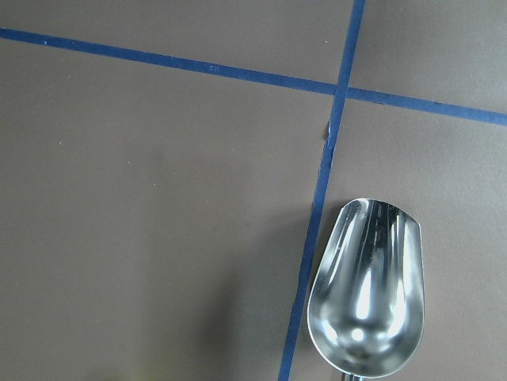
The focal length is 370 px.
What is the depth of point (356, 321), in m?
0.328
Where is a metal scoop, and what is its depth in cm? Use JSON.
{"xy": [365, 306], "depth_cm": 32.7}
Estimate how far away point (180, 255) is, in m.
0.358
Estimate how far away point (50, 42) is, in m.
0.355
